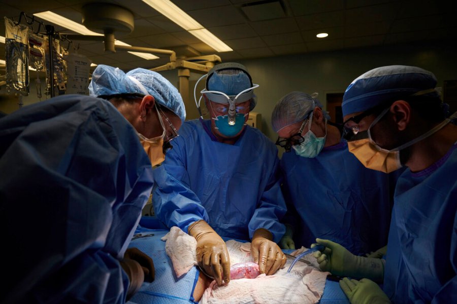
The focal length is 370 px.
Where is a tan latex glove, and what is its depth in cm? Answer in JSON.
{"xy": [210, 252], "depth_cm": 102.6}
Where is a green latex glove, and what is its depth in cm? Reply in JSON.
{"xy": [348, 262], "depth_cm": 107.1}
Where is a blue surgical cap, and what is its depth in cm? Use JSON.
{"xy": [137, 85], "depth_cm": 98.5}
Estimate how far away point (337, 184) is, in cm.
128.4
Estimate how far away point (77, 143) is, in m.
0.597
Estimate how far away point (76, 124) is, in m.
0.603
